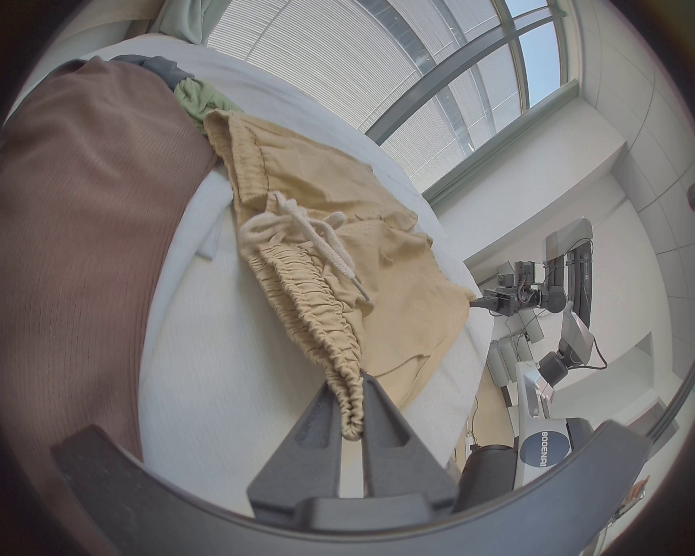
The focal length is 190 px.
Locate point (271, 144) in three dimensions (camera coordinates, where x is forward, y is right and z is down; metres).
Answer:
(0.170, -0.083, -0.147)

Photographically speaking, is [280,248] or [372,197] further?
[372,197]

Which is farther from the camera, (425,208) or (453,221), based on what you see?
(453,221)

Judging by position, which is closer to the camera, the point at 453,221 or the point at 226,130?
the point at 226,130

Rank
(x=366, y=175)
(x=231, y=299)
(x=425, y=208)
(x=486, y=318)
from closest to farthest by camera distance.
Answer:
(x=231, y=299) → (x=366, y=175) → (x=486, y=318) → (x=425, y=208)

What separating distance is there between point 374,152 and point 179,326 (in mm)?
1028

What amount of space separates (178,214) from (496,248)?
267.9 centimetres

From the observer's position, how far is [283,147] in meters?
0.182

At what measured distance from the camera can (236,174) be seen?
0.139 m

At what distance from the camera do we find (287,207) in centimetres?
12.3

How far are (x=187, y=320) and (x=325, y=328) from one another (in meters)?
0.082

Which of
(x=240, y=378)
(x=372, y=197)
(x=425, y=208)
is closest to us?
(x=240, y=378)

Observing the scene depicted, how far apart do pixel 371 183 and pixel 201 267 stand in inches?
15.99

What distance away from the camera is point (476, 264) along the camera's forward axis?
2.226 meters

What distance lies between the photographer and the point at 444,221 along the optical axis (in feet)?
6.395

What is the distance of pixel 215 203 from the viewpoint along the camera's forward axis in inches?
4.79

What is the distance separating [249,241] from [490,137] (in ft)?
8.350

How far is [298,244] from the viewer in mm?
122

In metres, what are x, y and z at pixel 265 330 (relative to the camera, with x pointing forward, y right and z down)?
(0.117, -0.055, 0.035)

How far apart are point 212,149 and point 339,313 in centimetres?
20.5

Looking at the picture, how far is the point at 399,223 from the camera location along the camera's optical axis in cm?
35.5

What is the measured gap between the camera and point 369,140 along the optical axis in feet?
3.472

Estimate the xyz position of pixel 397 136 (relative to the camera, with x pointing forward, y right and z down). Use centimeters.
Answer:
(127.1, 40.6, -115.8)
